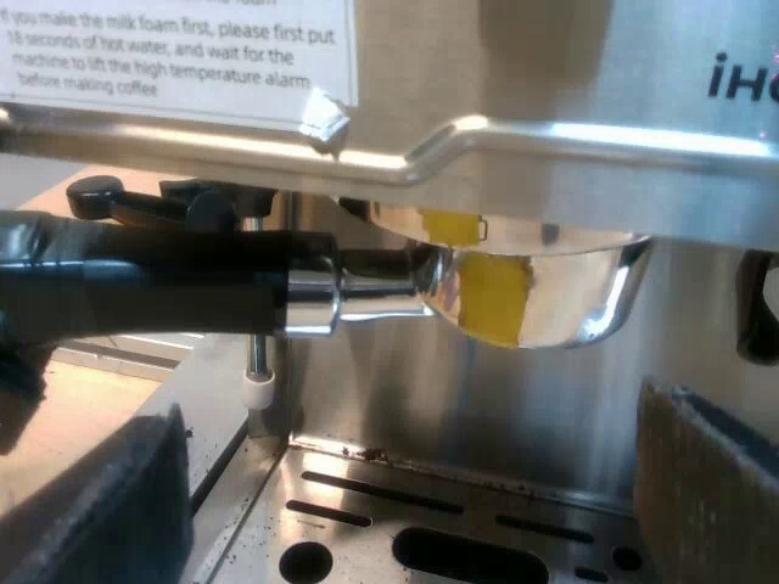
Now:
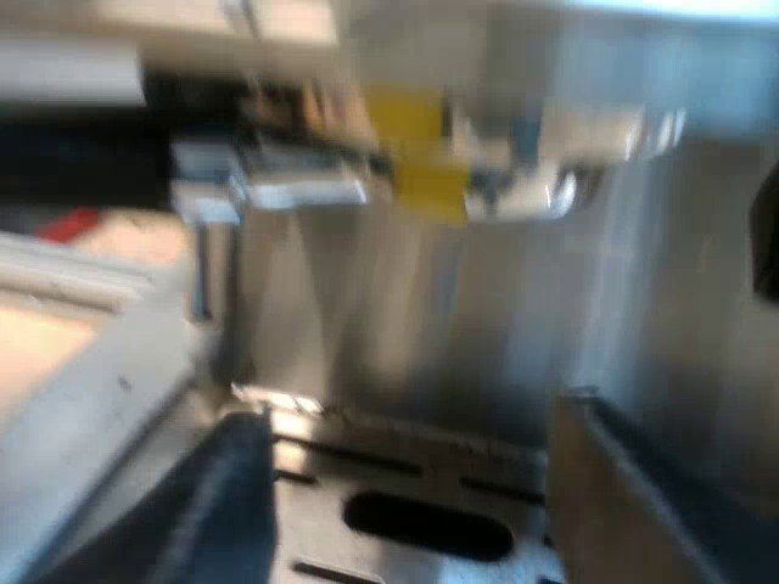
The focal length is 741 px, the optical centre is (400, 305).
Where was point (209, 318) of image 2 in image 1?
[268, 375]
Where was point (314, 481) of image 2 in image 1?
[369, 520]
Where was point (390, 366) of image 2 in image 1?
[430, 415]
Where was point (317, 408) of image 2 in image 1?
[360, 452]
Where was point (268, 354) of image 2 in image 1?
[319, 406]
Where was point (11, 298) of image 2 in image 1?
[73, 354]
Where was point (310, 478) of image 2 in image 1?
[366, 518]
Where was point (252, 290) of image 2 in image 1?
[306, 349]
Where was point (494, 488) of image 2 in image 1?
[529, 525]
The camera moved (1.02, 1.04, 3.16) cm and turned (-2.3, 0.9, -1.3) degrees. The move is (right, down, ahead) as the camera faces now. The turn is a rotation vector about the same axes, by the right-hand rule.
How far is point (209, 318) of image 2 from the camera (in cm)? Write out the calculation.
In image 1: (268, 375)
Lens distortion: small
Without the rotation = (268, 375) rotated by (2.3, -0.9, 1.3) degrees = (255, 342)
Shift in x = 255 - 209 = 46 px
Pixels from centre = 255 - 400 = -145 px
Depth = (focal length * move right - pixels from centre * move ahead) / shift = (741 * 1.02 - (-145) * 3.16) / 46 = (755.82 - (-458.2)) / 46 = 1214.02 / 46 = 26.4 cm
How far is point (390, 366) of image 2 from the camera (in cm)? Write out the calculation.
In image 1: (430, 415)
Lens distortion: small
Without the rotation = (430, 415) rotated by (2.3, -0.9, 1.3) degrees = (416, 385)
Shift in x = 416 - 390 = 26 px
Pixels from centre = 416 - 400 = 16 px
Depth = (focal length * move right - pixels from centre * move ahead) / shift = (741 * 1.02 - 16 * 3.16) / 26 = (755.82 - 50.56) / 26 = 705.26 / 26 = 27.1 cm
